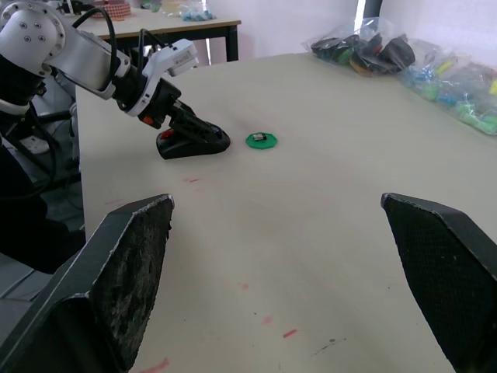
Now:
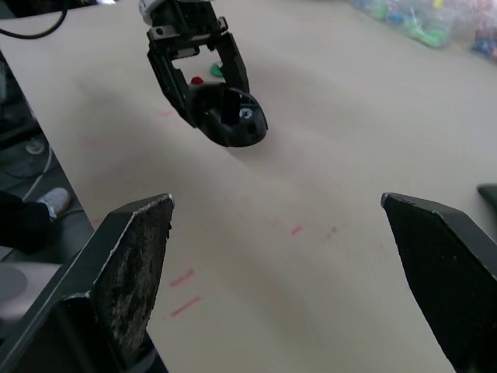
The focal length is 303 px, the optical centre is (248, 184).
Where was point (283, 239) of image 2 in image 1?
[270, 342]
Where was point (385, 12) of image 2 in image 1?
[436, 94]
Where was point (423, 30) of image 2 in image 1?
[477, 116]
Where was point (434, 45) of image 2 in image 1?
[489, 133]
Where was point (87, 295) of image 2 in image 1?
on the gripper
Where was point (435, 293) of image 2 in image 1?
on the gripper
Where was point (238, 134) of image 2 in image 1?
moved
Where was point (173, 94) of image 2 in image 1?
moved
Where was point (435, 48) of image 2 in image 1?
[490, 136]
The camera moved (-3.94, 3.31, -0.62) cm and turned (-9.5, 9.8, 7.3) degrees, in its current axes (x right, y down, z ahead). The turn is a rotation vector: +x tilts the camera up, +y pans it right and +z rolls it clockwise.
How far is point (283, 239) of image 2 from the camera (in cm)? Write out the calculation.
Match in image 1: (270, 342)
Lens distortion: small
With the camera's turn undone = (270, 342) rotated by (9.5, -9.8, -7.3) degrees = (234, 282)
Shift in x = 234 - 283 = -49 px
Pixels from centre = 234 - 248 = -14 px
Depth = (focal length * move right - pixels from centre * move ahead) / shift = (303 * (-3.94) - (-14) * (-0.62)) / (-49) = (-1193.82 - 8.68) / (-49) = -1202.5 / (-49) = 24.5 cm
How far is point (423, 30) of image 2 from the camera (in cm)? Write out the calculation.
Match in image 1: (477, 116)
Lens distortion: too large to triangulate
Depth by eye ~ 52.3 cm
